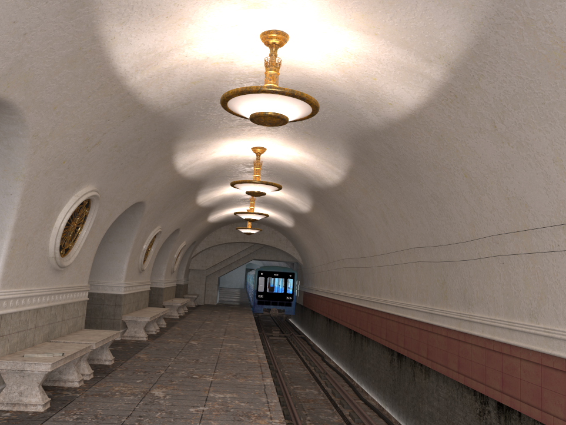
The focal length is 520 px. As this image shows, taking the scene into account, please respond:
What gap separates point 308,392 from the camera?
12600mm

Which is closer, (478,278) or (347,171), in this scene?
(478,278)

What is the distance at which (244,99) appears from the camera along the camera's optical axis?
499 centimetres

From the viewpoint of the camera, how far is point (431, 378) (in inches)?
329

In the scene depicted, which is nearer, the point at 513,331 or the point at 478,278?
the point at 513,331

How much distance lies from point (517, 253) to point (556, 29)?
2.71 meters

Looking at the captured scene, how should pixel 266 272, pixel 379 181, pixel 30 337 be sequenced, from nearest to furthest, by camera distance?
pixel 30 337, pixel 379 181, pixel 266 272

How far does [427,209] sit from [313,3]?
3912 millimetres

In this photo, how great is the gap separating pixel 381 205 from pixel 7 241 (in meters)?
6.12

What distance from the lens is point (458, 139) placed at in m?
5.69

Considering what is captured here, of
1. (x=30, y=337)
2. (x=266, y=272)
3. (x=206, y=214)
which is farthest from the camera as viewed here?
(x=266, y=272)

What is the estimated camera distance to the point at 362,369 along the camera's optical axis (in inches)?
506

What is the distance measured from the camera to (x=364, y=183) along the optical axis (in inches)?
369

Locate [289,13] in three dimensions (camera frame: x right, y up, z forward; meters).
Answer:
(0.06, 1.87, 4.89)

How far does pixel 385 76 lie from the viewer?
5.61 m

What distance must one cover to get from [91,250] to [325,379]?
24.9 ft

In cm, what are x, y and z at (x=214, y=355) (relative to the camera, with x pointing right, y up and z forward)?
(-132, -273, 999)

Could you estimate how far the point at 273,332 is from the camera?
2398cm

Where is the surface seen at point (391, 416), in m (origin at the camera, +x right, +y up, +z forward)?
(2.09, -3.92, 10.08)

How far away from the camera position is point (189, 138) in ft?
28.1

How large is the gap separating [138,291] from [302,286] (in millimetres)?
13368

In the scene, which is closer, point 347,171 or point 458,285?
point 458,285

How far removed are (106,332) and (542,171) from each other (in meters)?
6.69
